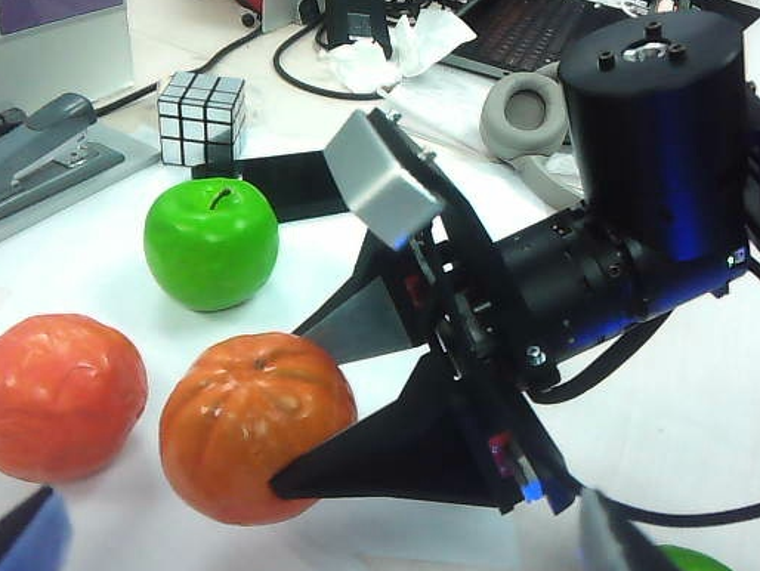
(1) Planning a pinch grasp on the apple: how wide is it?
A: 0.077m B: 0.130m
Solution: A: 0.077m
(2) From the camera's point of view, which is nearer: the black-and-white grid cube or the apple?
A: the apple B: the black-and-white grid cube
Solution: A: the apple
